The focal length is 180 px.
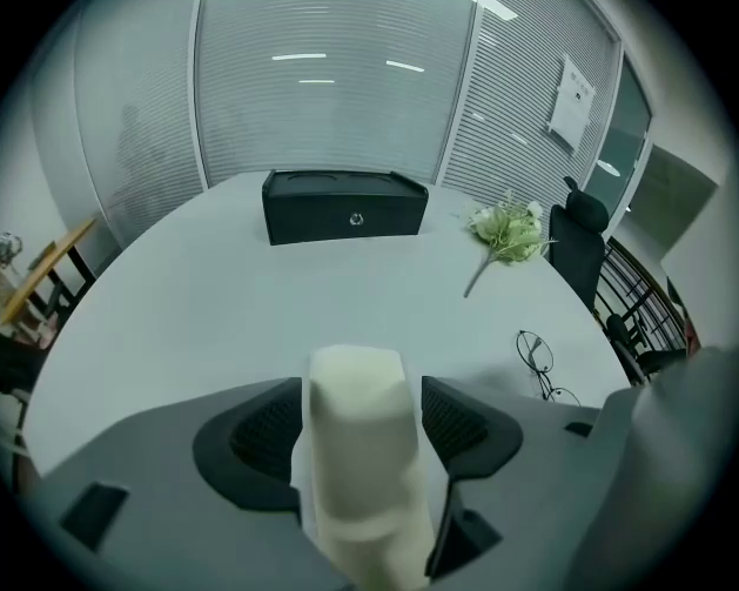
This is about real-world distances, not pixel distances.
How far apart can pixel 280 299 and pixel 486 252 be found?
36.4 centimetres

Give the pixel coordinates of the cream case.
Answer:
(360, 471)

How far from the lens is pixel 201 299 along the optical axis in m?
0.154

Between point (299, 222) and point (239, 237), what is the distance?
0.115 metres

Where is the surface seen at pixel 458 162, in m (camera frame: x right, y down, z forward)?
(0.423, -0.626, 0.671)

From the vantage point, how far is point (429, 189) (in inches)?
24.73

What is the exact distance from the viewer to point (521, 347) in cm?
16.5

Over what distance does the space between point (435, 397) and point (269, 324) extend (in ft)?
0.475

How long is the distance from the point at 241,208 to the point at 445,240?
0.434 meters

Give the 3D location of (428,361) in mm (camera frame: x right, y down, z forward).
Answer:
(51, 57, 146)

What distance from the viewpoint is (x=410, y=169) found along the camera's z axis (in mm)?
704

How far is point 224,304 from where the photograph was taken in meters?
0.155

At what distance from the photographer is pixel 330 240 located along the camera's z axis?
25.4 cm

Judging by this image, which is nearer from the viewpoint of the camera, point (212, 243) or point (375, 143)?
point (212, 243)

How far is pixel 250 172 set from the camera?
2.006ft

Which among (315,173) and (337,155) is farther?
(337,155)

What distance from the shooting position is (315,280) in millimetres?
195

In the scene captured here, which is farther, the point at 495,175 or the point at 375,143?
the point at 495,175
